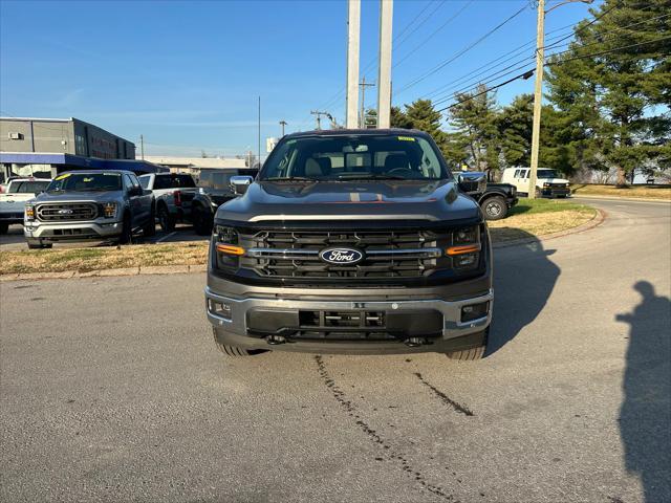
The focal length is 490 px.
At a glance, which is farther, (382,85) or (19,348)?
(382,85)

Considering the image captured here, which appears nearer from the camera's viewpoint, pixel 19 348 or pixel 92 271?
pixel 19 348

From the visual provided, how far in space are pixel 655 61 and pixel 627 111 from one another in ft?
12.5

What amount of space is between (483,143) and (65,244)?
49.8m

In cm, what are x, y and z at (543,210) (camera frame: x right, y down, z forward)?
(700, -139, 1638)

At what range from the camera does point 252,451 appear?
2.82 m

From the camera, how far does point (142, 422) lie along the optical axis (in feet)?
10.3

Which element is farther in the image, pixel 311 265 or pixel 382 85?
pixel 382 85

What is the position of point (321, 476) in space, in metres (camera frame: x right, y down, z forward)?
(-0.08, 1.20, 2.59)

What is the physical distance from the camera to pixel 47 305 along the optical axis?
6.09m

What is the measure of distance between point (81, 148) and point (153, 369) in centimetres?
5418

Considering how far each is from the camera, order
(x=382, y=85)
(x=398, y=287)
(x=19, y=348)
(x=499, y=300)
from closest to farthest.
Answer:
(x=398, y=287), (x=19, y=348), (x=499, y=300), (x=382, y=85)

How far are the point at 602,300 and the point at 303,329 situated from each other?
456 cm

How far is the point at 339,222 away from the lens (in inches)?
125

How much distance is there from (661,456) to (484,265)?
1.48 metres

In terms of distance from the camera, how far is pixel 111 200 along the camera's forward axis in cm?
1009

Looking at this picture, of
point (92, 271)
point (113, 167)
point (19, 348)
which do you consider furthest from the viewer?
point (113, 167)

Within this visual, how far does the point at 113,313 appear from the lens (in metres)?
5.67

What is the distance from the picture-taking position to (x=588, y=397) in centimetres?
346

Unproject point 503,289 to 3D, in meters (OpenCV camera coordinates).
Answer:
(2.25, 0.51, 6.51)

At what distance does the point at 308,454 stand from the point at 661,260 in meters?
8.29

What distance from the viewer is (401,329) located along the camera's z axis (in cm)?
312

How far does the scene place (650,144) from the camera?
36.4 metres
